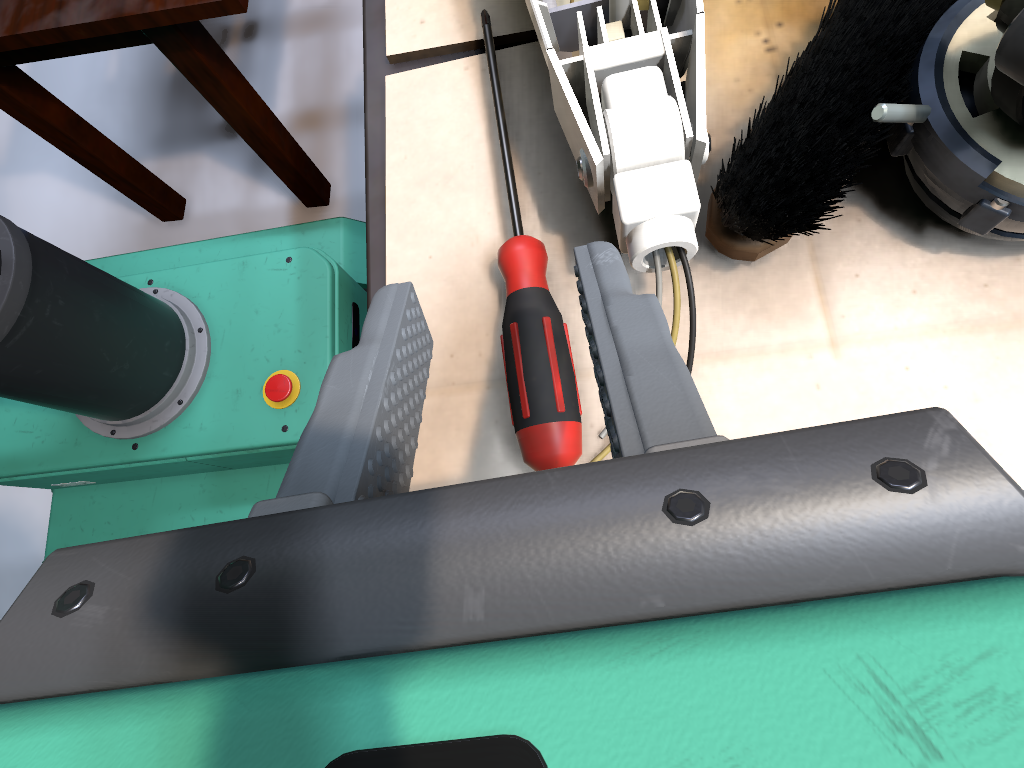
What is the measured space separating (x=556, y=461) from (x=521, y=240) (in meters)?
0.080

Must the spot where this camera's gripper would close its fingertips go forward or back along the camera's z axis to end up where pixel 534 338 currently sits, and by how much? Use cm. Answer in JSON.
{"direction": "forward", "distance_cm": 4.4}

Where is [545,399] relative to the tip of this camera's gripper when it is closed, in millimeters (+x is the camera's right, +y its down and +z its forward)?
(14, 28, 38)

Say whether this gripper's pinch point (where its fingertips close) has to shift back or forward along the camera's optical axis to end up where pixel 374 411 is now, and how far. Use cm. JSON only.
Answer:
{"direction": "back", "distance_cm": 4.5}

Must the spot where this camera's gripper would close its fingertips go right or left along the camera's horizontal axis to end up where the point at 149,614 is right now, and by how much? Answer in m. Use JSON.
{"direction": "left", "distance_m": 0.037}

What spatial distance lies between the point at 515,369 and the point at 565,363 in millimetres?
17

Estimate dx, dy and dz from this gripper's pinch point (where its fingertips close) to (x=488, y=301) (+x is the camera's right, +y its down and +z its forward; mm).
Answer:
(-6, -9, 74)

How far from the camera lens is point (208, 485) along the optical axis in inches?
30.91

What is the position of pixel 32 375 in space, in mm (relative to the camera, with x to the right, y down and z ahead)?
(-452, -8, 542)

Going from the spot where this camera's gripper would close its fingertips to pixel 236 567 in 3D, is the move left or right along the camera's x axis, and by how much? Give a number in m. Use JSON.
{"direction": "left", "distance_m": 0.028}

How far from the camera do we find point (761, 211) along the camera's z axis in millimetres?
185

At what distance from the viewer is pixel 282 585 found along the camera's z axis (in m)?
0.063

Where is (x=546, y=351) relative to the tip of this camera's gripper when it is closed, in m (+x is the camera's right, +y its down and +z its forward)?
(0.015, 0.012, 0.042)

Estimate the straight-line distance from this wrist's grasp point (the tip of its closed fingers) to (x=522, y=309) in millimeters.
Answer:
49

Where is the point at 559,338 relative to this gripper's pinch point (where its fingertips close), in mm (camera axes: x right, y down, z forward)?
(20, 7, 47)

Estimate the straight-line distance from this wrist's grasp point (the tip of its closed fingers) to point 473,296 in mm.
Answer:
78

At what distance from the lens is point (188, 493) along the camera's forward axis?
0.787 meters

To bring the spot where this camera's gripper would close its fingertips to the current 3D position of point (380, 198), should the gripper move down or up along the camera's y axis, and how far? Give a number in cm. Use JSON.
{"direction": "up", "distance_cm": 5.8}

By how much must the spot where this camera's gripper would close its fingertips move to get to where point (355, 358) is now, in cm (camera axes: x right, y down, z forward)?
(-3.0, 1.7, -3.0)

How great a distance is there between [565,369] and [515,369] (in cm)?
1.7
